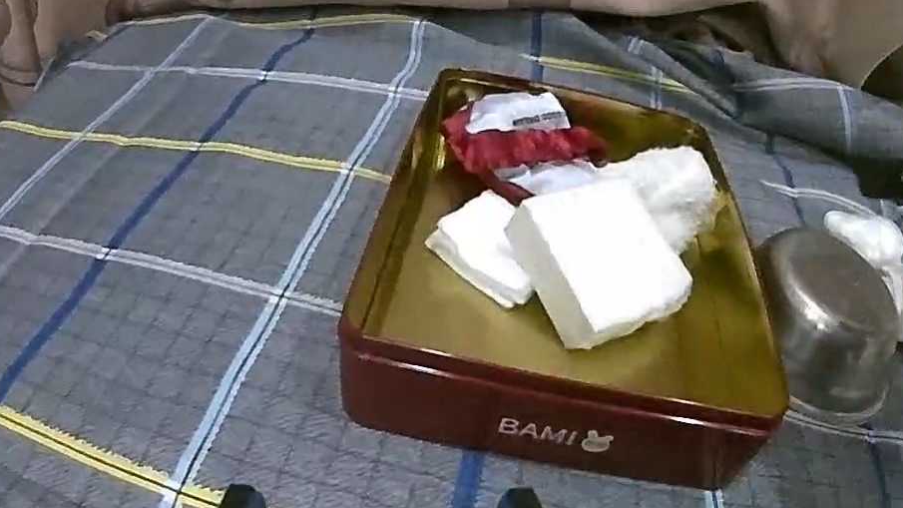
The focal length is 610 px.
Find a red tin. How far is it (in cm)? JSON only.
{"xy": [551, 426], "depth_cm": 21.7}
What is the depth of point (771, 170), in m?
0.390
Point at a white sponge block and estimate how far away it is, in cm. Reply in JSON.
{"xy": [601, 261], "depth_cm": 26.1}
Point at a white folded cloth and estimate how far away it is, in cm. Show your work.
Pixel: (481, 252)
Opposite edges: (453, 211), (532, 282)
Span in pixels = sqrt((532 - 453)^2 + (282 - 211)^2) = 106 px
Actual span: about 5.2 cm
Distance = focal length * actual span / span in pixels = 610 * 5.2 / 106 = 29.9 cm
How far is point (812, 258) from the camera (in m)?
0.264
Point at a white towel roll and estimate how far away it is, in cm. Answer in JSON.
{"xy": [676, 182], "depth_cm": 29.1}
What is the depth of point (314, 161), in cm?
36.6
